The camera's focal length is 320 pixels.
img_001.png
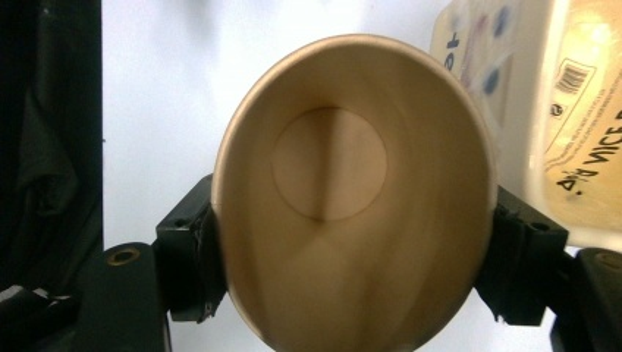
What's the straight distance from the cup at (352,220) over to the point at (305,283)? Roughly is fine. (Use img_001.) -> roughly 54mm
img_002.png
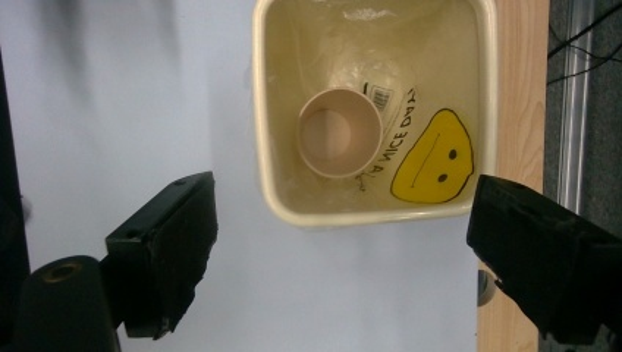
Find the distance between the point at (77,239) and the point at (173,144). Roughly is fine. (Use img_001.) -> roughly 127mm
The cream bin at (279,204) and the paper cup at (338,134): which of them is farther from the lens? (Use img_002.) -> the paper cup
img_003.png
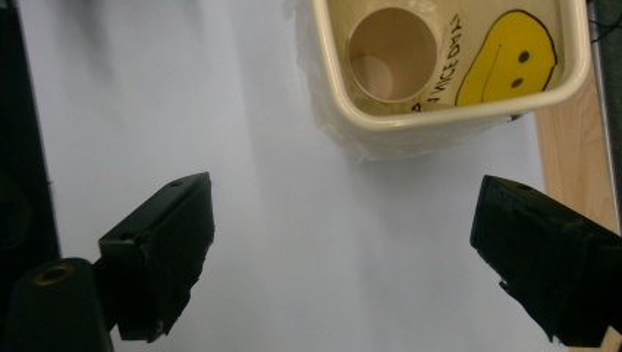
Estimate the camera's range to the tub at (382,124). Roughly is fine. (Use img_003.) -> roughly 178mm
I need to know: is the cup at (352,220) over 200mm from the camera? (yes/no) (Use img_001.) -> no
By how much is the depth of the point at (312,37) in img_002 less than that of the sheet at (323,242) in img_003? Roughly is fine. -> 68mm
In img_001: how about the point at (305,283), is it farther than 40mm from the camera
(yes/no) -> yes
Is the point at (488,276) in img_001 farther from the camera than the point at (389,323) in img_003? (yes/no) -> no
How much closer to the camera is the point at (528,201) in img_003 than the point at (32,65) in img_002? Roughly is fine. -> 243mm
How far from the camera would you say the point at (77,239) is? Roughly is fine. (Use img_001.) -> roughly 285mm
